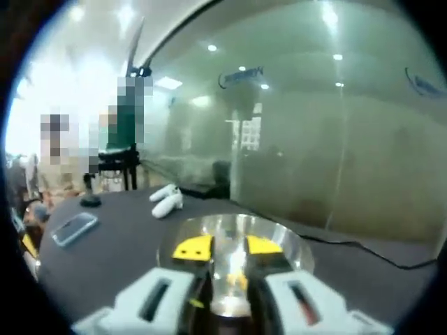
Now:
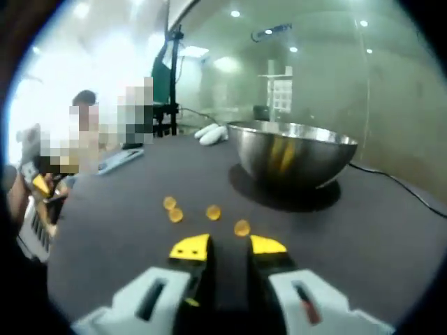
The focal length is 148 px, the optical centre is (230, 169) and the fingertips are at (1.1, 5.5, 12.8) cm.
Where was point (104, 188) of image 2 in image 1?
[68, 261]
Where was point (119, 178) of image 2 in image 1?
[80, 250]
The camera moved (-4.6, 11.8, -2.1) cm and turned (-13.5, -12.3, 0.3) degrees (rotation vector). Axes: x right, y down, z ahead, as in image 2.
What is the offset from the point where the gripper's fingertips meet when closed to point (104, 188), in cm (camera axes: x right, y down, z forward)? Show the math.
In image 1: (68, 261)
Lens distortion: too large to triangulate
Depth by eye ≈ 19.3 cm
Right of the camera ≈ -22.8 cm
Down from the camera ≈ 3.6 cm
Offset = (right, down, depth) − fingertips = (-22.8, 3.6, 19.3) − (1.1, 5.5, 12.8) = (-23.9, -1.9, 6.5) cm
Between the fingers? no
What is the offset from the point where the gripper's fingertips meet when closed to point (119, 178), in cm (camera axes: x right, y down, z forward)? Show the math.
In image 1: (80, 250)
Lens distortion: too large to triangulate
Depth by eye ≈ 23.4 cm
Right of the camera ≈ -22.1 cm
Down from the camera ≈ 1.8 cm
Offset = (right, down, depth) − fingertips = (-22.1, 1.8, 23.4) − (1.1, 5.5, 12.8) = (-23.2, -3.7, 10.6) cm
Between the fingers? no
